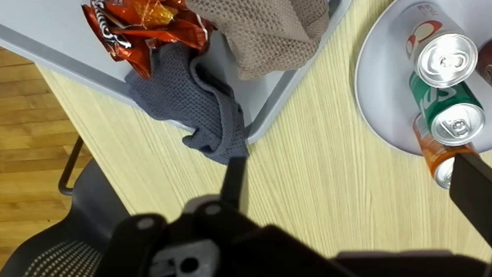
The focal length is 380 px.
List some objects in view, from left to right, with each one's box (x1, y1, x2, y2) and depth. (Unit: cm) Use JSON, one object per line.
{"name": "dark gray cloth", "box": [125, 43, 248, 164], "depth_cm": 42.0}
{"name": "white soda can", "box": [398, 3, 478, 88], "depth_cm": 35.3}
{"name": "green soda can", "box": [409, 72, 485, 146], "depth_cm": 38.9}
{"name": "orange soda can", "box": [413, 114, 477, 189], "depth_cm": 43.1}

